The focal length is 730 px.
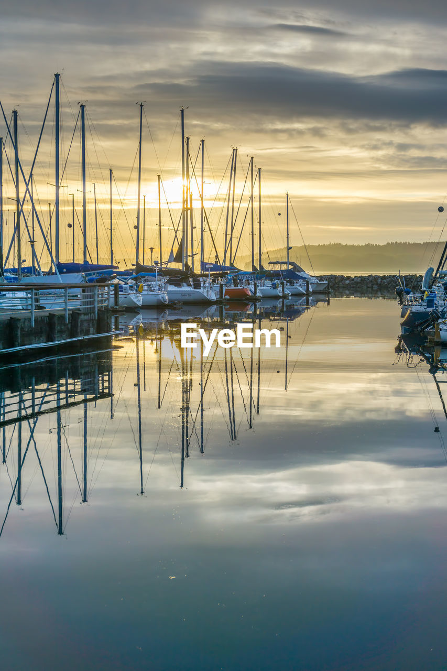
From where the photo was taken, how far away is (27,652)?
5.25 meters

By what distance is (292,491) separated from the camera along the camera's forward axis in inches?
353

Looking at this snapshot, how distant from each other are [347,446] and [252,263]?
68663 mm

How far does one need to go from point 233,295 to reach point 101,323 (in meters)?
37.5

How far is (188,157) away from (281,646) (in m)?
60.1

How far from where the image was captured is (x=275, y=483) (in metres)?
9.29

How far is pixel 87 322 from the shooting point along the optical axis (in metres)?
27.1

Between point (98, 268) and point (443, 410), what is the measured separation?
108ft

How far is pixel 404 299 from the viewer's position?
41.4m

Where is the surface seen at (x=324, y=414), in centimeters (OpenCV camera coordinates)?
(192, 151, 1385)

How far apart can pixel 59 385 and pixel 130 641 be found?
12.0m

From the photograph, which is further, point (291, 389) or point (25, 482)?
point (291, 389)

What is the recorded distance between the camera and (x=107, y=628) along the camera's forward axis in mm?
5562

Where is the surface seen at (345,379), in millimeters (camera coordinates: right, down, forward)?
(3095, 1114, 18500)

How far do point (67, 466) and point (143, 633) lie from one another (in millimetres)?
4897

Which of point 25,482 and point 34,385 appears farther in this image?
point 34,385

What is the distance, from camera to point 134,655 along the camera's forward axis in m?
5.21

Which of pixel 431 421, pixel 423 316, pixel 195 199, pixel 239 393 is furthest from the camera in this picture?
pixel 195 199

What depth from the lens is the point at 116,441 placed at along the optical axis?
11633 mm

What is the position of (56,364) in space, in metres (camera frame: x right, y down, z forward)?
(-4.69, 0.82, 20.38)

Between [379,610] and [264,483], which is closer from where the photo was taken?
[379,610]

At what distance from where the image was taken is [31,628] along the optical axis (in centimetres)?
559

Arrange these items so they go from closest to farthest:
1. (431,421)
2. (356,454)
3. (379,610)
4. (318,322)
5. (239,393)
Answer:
(379,610) < (356,454) < (431,421) < (239,393) < (318,322)
